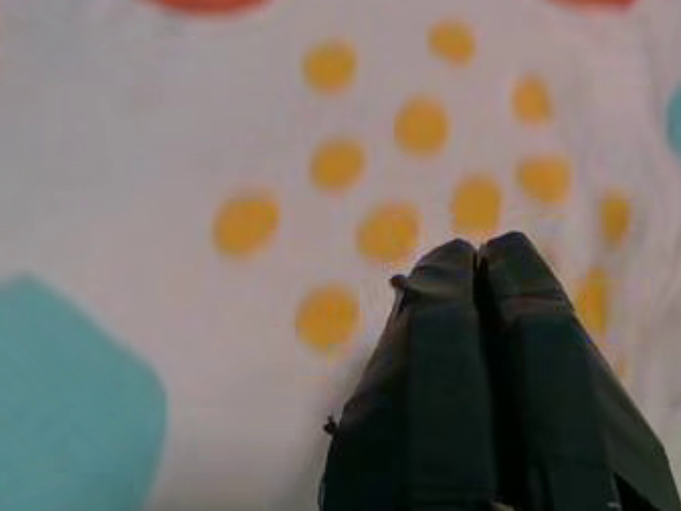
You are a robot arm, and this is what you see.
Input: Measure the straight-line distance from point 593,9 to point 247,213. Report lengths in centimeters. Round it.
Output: 12
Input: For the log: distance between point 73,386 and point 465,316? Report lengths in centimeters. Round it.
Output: 10
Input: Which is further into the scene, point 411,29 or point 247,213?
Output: point 411,29
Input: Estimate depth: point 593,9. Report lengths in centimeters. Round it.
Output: 23
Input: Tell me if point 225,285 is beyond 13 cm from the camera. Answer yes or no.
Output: yes
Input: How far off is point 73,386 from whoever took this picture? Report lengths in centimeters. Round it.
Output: 15
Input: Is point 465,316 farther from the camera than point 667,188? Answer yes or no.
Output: no
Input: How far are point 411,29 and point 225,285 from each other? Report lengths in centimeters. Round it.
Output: 9
